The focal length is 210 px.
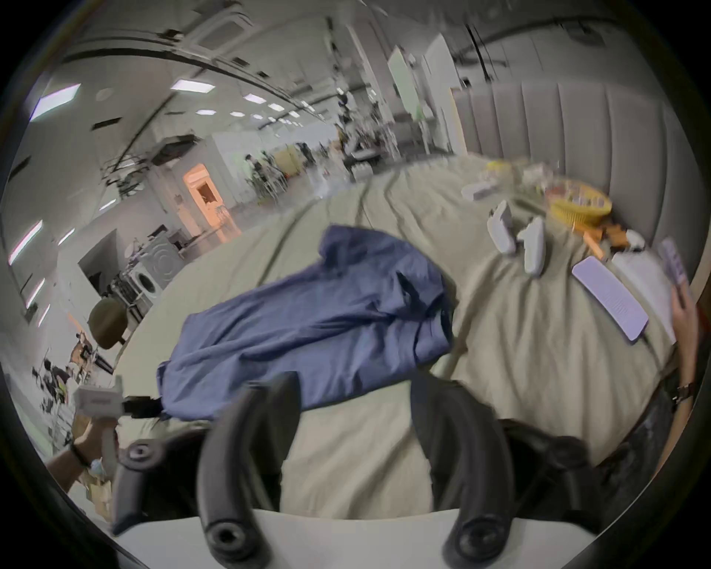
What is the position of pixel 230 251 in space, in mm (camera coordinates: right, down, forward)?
(-580, -155, 857)

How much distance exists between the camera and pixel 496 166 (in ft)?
1.799

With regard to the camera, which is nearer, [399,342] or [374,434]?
[374,434]

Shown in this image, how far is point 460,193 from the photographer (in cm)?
51.2

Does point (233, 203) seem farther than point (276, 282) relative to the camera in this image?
Yes

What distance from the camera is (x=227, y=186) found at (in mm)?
5562

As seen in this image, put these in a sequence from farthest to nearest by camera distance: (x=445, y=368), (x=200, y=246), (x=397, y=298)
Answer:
(x=200, y=246), (x=397, y=298), (x=445, y=368)

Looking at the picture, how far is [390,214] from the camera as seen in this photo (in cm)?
53.9

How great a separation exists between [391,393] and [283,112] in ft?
25.634

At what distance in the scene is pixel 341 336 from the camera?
0.294 metres

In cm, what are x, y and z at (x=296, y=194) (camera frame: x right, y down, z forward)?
(-126.0, -192.4, 409.7)

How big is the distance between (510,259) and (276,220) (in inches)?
36.71

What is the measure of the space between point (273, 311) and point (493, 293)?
38.3 centimetres

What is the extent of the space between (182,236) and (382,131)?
271.70 inches

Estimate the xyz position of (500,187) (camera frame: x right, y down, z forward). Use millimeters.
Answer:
(420, -283, 473)

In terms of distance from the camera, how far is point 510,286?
251 millimetres

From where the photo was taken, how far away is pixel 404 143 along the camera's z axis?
4.242 m

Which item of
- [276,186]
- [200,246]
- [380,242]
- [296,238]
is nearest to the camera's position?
[380,242]

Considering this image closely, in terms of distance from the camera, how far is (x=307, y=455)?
17.9cm

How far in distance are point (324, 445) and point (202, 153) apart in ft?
26.580

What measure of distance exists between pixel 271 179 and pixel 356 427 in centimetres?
637.6

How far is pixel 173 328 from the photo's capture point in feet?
1.708

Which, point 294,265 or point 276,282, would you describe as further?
point 294,265
